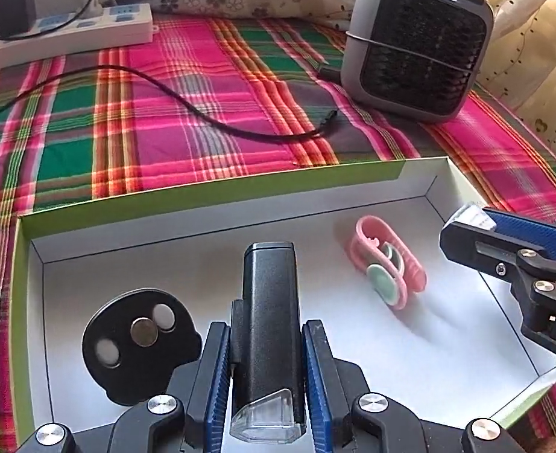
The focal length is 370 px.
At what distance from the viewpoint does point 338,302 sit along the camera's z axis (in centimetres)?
17.4

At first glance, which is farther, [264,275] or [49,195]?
[49,195]

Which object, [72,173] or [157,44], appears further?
[157,44]

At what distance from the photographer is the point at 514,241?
13.4cm

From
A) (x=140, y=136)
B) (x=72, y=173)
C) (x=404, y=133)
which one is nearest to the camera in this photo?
(x=72, y=173)

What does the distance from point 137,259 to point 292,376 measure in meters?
0.104

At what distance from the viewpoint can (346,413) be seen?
0.073 meters

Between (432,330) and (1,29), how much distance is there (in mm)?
454

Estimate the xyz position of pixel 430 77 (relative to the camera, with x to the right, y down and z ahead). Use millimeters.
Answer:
(127, -124, 274)

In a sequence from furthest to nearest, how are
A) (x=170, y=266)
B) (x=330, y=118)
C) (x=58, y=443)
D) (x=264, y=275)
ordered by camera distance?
(x=330, y=118), (x=170, y=266), (x=264, y=275), (x=58, y=443)

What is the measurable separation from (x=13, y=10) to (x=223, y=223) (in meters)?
0.331

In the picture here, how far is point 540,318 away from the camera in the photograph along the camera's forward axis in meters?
0.095

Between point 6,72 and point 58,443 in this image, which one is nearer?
point 58,443

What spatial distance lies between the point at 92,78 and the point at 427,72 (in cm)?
28.1

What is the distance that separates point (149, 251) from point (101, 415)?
8.2 cm

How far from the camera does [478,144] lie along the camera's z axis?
0.317 m

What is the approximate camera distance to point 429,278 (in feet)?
0.638

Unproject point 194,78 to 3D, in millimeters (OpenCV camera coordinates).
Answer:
(-69, -125, 290)

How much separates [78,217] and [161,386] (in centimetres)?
8.0

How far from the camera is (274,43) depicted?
0.378 metres

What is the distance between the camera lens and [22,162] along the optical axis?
0.197 m

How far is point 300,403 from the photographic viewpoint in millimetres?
94

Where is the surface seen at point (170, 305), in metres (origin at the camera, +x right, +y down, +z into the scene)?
(-0.041, 0.030, 0.137)
